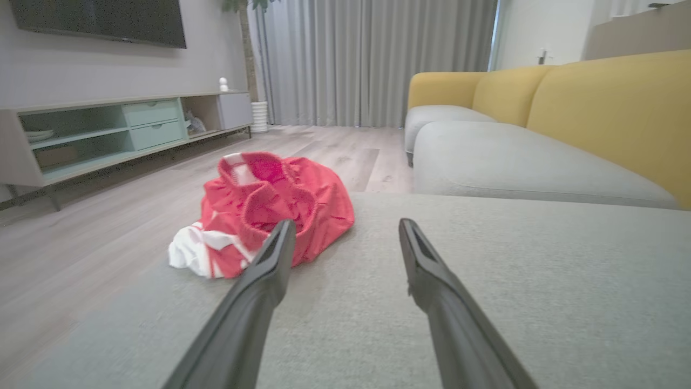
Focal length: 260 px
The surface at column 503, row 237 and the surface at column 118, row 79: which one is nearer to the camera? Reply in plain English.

The surface at column 503, row 237 is nearer.

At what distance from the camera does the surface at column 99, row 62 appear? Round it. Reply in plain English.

It's 1.7 meters away.

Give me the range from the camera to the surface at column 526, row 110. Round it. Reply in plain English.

Close to 1.5 meters.

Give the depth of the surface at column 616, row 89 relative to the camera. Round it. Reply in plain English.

The depth is 0.8 meters.

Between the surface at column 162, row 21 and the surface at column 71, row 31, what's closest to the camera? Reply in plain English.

The surface at column 71, row 31, it seems.

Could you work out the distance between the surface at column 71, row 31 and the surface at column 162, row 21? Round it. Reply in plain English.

Best guess: 0.7 meters.

